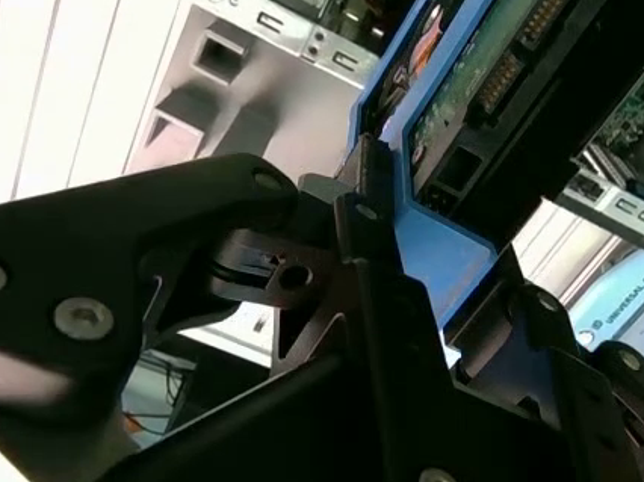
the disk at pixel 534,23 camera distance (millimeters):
118
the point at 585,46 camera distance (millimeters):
115
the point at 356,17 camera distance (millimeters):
375
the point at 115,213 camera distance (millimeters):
90
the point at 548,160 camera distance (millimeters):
128
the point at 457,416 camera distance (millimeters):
78
